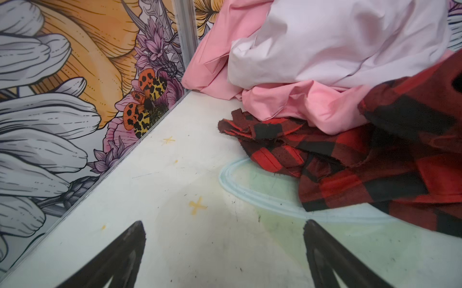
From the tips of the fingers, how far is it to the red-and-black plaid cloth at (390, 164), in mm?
Roughly 165 millimeters.
